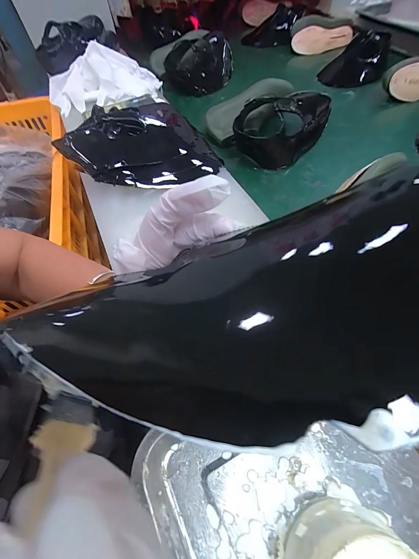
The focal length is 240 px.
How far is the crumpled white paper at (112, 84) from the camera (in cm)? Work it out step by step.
Edge pixels: (50, 101), (154, 74)
Real size: about 27.1 cm
Size in pixels = sqrt((154 - 50)^2 + (101 - 74)^2) = 107 px
Distance from the camera = focal length * real size / size in pixels = 240 * 27.1 / 107 = 60.8 cm
